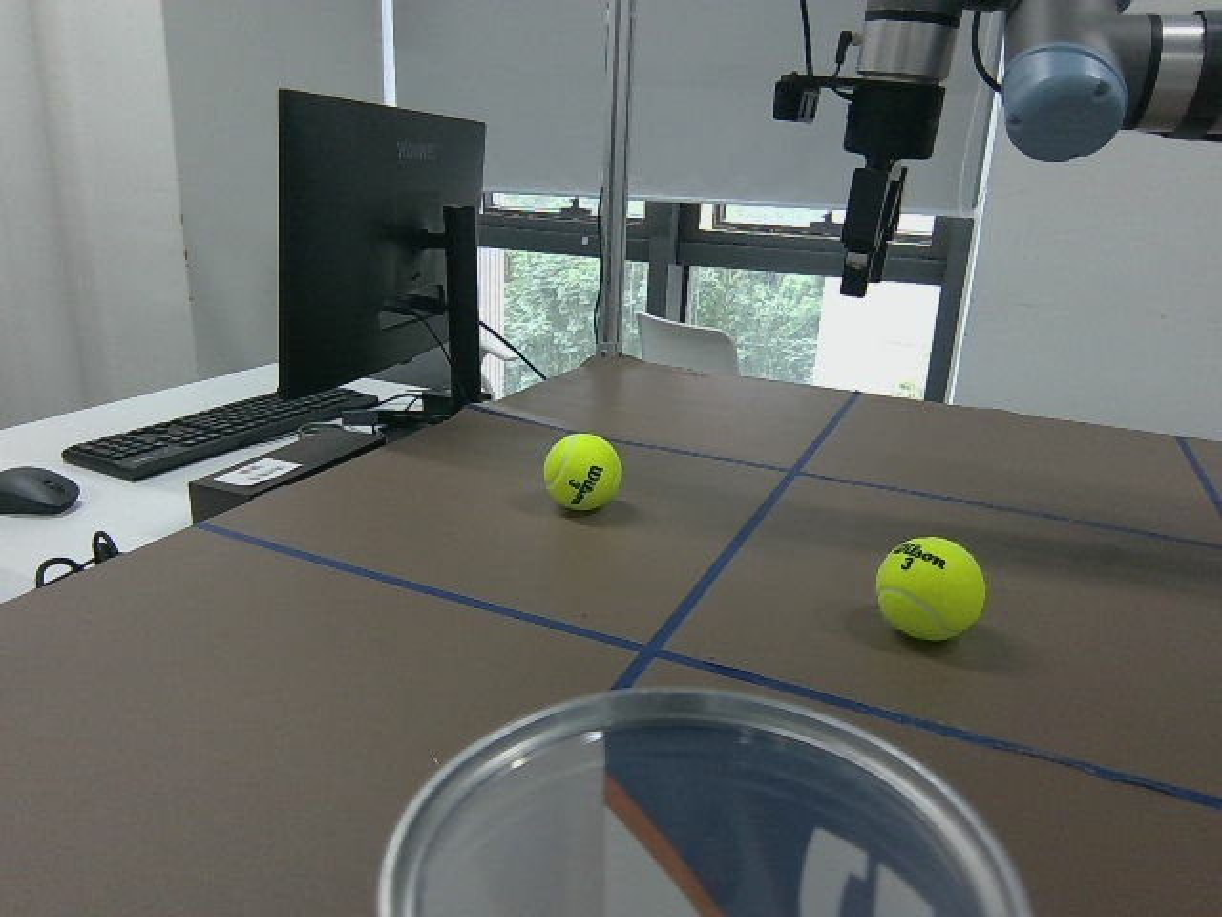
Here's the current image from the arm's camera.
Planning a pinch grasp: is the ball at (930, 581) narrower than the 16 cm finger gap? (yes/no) yes
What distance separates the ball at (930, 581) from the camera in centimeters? approx. 56.4 cm
